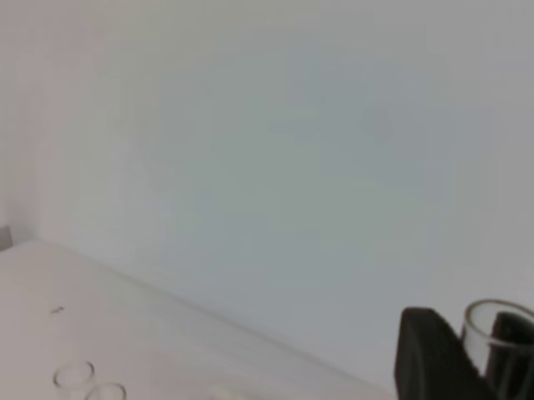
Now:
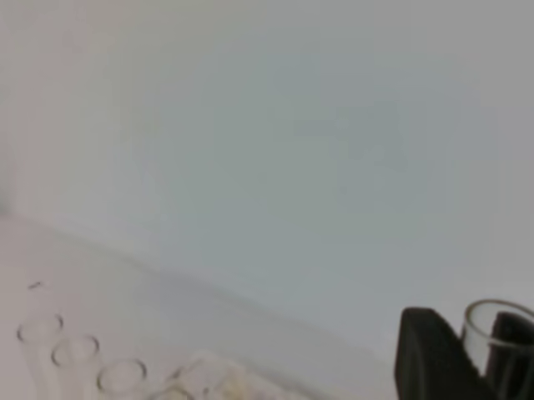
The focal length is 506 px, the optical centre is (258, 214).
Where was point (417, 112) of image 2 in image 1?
[417, 162]
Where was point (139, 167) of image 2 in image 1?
[154, 199]
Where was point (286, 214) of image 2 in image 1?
[292, 250]
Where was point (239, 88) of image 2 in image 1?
[251, 132]
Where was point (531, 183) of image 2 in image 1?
[524, 234]
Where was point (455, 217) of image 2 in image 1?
[453, 262]
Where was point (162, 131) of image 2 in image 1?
[177, 166]
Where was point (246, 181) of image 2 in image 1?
[255, 217]
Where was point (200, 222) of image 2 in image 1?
[211, 253]
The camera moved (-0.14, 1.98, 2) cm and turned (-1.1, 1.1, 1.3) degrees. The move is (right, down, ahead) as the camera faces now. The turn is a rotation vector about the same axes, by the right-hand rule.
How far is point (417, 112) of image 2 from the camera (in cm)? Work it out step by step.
Same point in image 1: (417, 162)
Lens distortion: small
Without the rotation = (417, 162) rotated by (1.1, -1.1, -1.3) degrees = (405, 149)
Shift in y = 149 - 112 = 37 px
Pixels from centre = 149 - 214 = -65 px
Depth = (focal length * move down - pixels from centre * move ahead) / shift = (506 * 1.98 - (-65) * 2) / 37 = (1001.88 - (-130)) / 37 = 1131.88 / 37 = 30.6 cm
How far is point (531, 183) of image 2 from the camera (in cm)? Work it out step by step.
Same point in image 1: (524, 234)
Lens distortion: small
Without the rotation = (524, 234) rotated by (1.1, -1.1, -1.3) degrees = (512, 218)
Shift in y = 218 - 183 = 35 px
Pixels from centre = 218 - 214 = 4 px
Depth = (focal length * move down - pixels from centre * move ahead) / shift = (506 * 1.98 - 4 * 2) / 35 = (1001.88 - 8) / 35 = 993.88 / 35 = 28.4 cm
